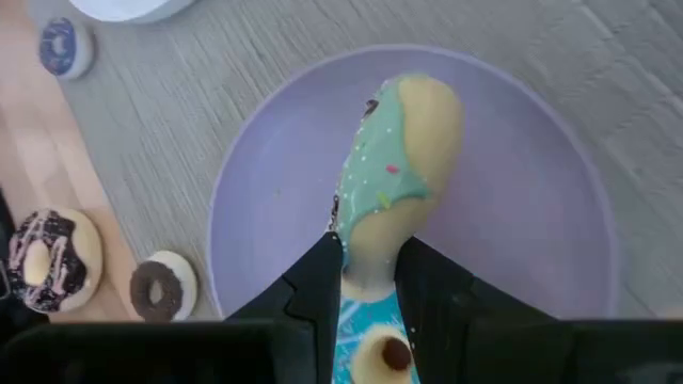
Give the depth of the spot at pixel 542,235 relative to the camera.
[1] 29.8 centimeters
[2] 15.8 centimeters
2
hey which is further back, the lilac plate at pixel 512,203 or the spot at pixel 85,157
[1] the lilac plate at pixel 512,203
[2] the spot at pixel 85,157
2
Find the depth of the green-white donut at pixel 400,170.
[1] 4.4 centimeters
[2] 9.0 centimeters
2
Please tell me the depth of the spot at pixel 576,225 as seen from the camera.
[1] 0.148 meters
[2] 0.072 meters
1
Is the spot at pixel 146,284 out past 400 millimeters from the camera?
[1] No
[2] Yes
1
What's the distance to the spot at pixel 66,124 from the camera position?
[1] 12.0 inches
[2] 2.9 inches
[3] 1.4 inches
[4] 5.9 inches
1
